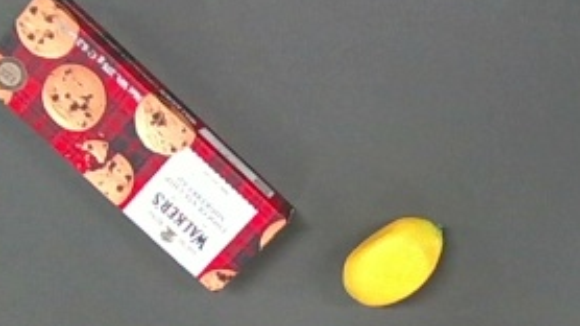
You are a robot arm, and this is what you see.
**Question:** Which is bigger in real life, the lemon or the cookie box at (61,74)?
**Answer:** the cookie box

**Question:** The cookie box at (61,74) stays put; if you carried the lemon there, would you move it right or left across the image?
**Answer:** left

**Question:** In the camera image, is the lemon up or down from the cookie box at (61,74)?
**Answer:** down

